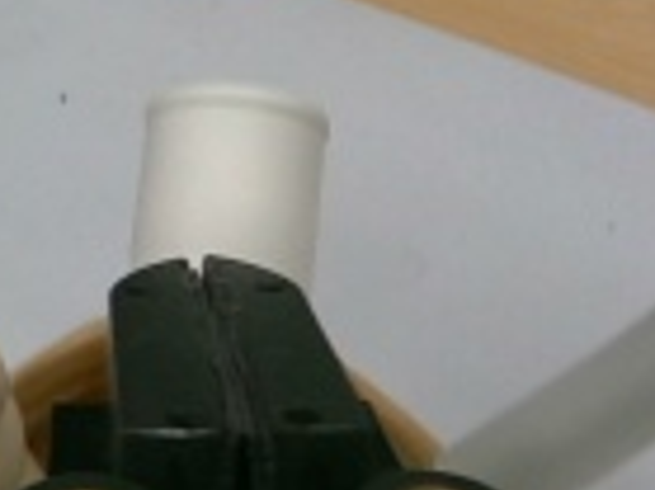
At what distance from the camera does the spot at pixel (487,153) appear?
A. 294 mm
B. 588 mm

A. 294 mm

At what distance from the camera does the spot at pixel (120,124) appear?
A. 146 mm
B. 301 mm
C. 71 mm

B. 301 mm

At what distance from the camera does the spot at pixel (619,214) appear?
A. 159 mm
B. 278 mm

B. 278 mm

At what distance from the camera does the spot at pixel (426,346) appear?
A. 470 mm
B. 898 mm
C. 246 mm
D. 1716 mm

C. 246 mm

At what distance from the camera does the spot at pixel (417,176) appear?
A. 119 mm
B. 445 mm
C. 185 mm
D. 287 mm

D. 287 mm

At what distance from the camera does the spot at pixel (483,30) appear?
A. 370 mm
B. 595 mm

A. 370 mm

